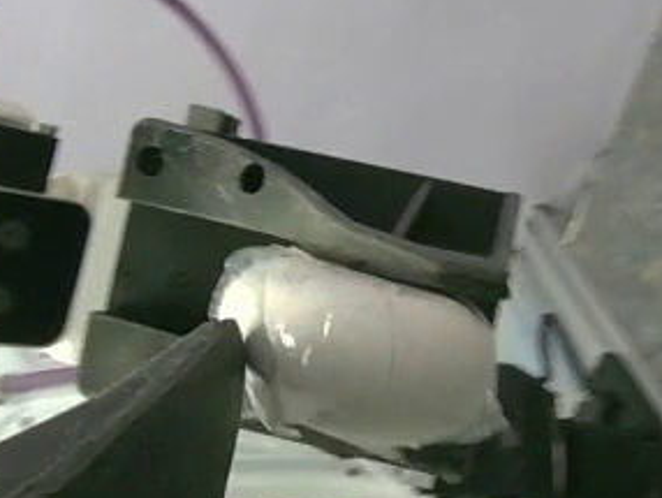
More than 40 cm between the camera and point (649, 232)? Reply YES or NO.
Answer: YES
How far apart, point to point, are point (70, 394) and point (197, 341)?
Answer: 32.7 cm
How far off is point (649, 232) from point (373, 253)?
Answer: 47.7 cm
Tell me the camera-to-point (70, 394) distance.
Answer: 44.5 cm
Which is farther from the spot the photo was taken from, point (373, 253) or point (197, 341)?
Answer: point (373, 253)
